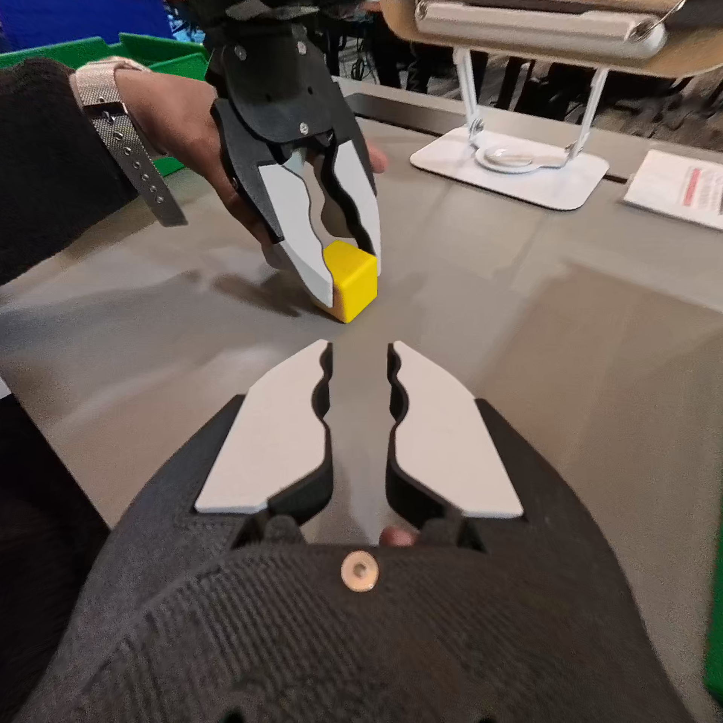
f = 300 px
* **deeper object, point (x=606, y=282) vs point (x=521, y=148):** point (x=521, y=148)
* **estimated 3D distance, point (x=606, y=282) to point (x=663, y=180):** 24.1 cm
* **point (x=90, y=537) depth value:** 17.1 cm
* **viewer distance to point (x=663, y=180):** 37.7 cm
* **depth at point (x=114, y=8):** 56.5 cm
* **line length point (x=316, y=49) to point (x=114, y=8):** 74.6 cm
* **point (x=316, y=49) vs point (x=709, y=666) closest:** point (x=709, y=666)
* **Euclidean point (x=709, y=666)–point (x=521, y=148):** 52.8 cm
